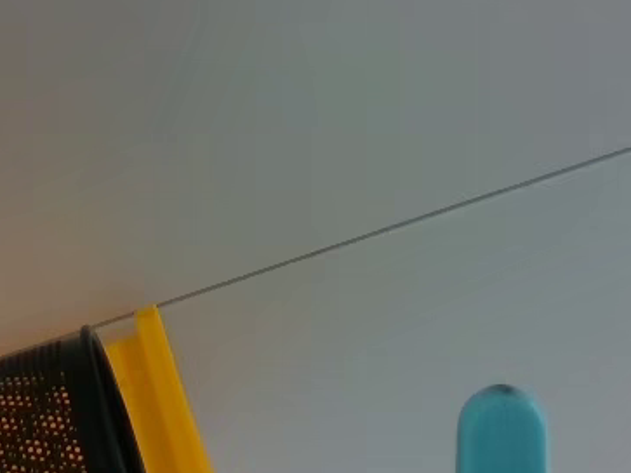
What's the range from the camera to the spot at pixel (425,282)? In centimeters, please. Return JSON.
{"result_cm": 57.6}
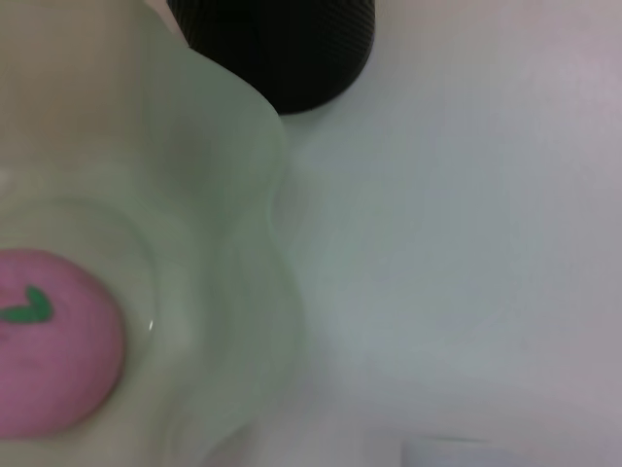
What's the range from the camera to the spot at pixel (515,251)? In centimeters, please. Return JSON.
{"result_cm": 22.2}
